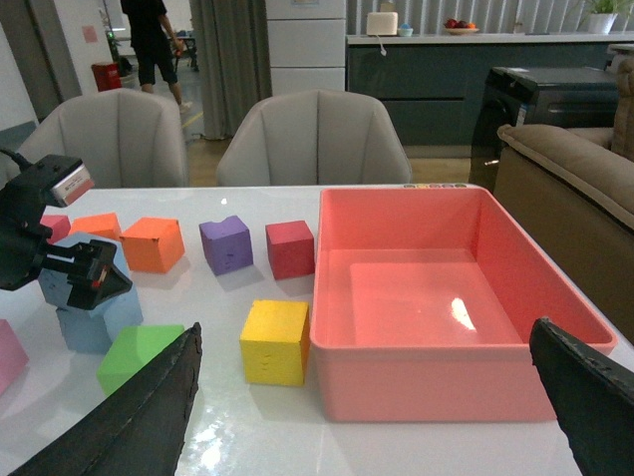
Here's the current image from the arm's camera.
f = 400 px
In this picture, how far from the camera is point column 206, row 364? (Unit: centimetres)
44
Given point column 44, row 168 and point column 554, row 197, return the one farther from the camera.
point column 554, row 197
How far off is point column 476, row 225 from whoever took this picture? (Unit: centimetres)
60
Point column 290, row 436 or point column 213, row 297: which one is farther away from the camera?
point column 213, row 297
I want to know how far point column 3, row 230 is from the camera. (Unit: centimetres)
31
